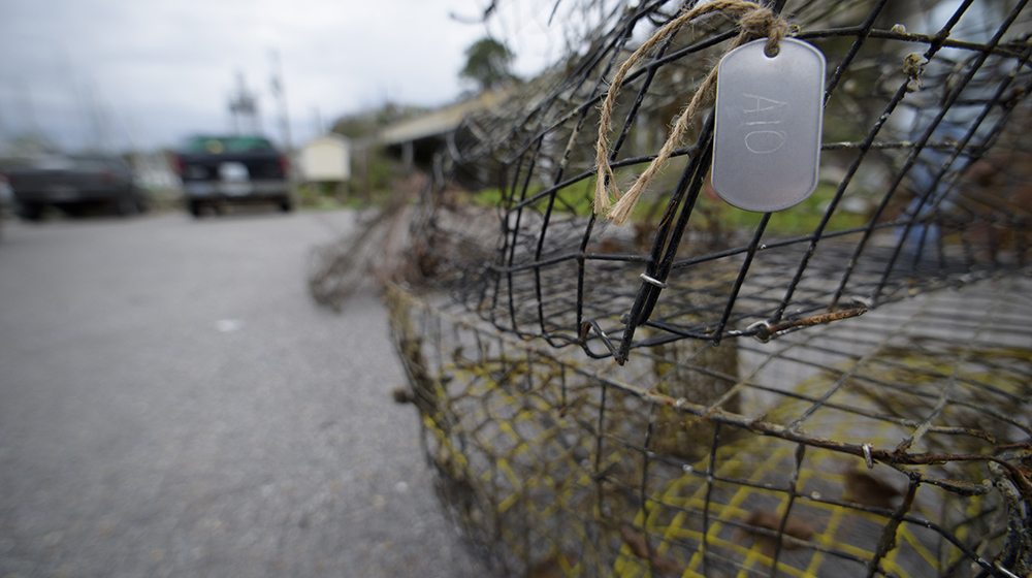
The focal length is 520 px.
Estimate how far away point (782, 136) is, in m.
0.148
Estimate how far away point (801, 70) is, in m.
0.148
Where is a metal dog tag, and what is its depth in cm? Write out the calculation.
Pixel: (768, 125)
Edge pixels: (758, 212), (784, 38)
Apparent size = √((784 - 758)² + (212 - 38)²) = 176 px
Real size ≈ 5.0 cm
Depth = focal length · real size / apparent size = 520 · 5.0 / 176 = 14.8 cm
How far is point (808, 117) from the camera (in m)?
0.147
